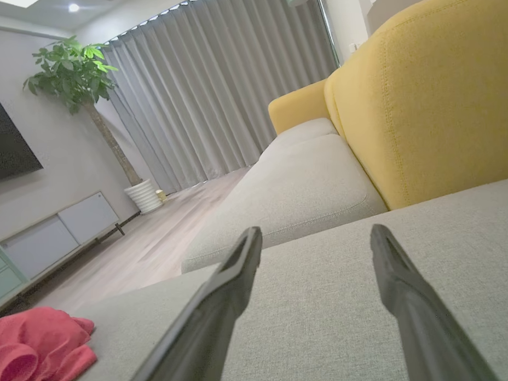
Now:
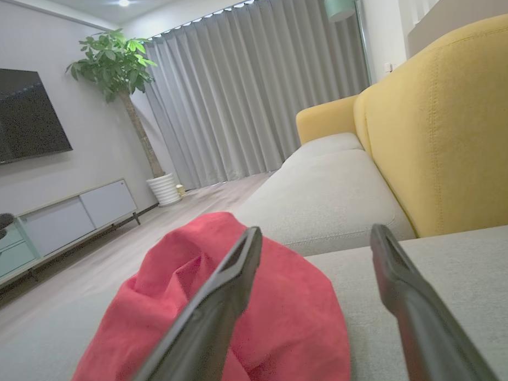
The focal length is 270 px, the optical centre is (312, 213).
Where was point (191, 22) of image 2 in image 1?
[148, 21]
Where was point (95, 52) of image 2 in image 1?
[51, 63]
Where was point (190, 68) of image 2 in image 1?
[153, 68]
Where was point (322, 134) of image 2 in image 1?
[296, 122]
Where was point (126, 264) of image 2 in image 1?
[115, 276]
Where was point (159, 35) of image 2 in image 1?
[115, 38]
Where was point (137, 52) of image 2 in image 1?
[95, 58]
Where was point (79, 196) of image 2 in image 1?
[57, 215]
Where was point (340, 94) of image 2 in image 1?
[310, 79]
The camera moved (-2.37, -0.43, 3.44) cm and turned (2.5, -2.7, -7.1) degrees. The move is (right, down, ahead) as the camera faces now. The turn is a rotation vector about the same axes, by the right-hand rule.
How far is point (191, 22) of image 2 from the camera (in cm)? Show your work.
Same point in image 1: (148, 21)
Lens distortion: too large to triangulate
Depth ≈ 335.1 cm
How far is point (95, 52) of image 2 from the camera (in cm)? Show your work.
Same point in image 1: (51, 63)
Lens distortion: too large to triangulate
Depth ≈ 279.9 cm
